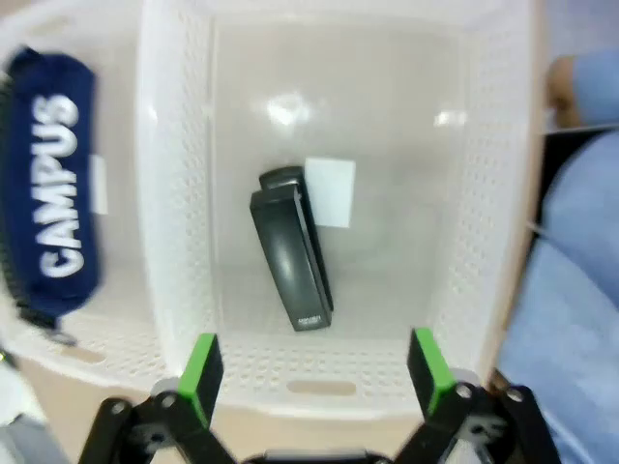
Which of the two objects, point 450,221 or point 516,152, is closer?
point 516,152

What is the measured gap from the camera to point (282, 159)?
0.250 meters

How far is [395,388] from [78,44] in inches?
14.95

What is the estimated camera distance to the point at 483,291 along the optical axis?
0.659 ft

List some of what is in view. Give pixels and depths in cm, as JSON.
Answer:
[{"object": "stapler", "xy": [292, 261], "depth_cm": 22.0}]

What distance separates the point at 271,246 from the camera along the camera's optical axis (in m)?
0.214

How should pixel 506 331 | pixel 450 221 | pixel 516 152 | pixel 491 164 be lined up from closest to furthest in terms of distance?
pixel 516 152 < pixel 491 164 < pixel 450 221 < pixel 506 331

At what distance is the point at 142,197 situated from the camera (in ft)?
0.619

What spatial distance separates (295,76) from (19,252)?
0.244 meters

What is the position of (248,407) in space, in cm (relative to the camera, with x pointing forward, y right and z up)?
(23.3, -4.5, -12.3)

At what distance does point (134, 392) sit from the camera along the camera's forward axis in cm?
33.5

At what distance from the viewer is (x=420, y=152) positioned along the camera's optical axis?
0.241 metres

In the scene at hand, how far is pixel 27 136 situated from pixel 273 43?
19.9 centimetres

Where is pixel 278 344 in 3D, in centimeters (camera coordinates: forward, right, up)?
(29.0, -2.7, -9.1)

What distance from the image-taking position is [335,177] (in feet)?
0.826

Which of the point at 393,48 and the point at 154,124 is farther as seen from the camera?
the point at 393,48

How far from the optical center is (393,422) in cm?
32.3

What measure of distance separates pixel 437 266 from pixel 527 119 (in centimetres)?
13.8
